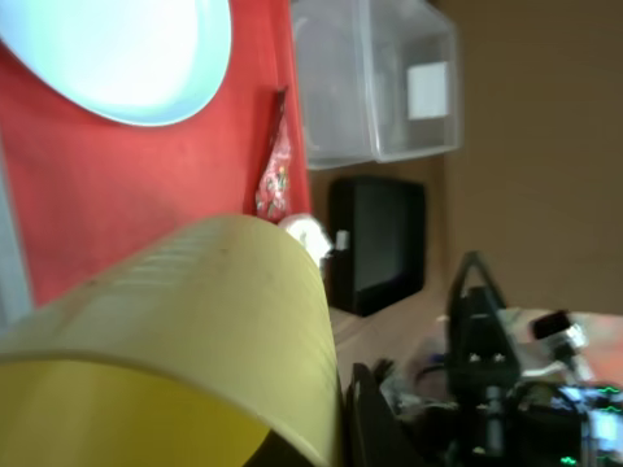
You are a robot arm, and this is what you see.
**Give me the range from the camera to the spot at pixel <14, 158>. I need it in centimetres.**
Close to 24.9 cm.

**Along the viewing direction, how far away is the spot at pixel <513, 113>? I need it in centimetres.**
I'd say 81.3 cm.

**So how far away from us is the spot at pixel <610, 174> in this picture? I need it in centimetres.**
76.3 cm from the camera.

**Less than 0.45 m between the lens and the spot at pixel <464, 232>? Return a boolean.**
false

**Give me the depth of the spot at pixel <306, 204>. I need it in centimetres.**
It's about 45.0 cm away.

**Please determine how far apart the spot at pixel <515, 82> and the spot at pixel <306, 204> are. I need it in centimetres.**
Approximately 59.5 cm.

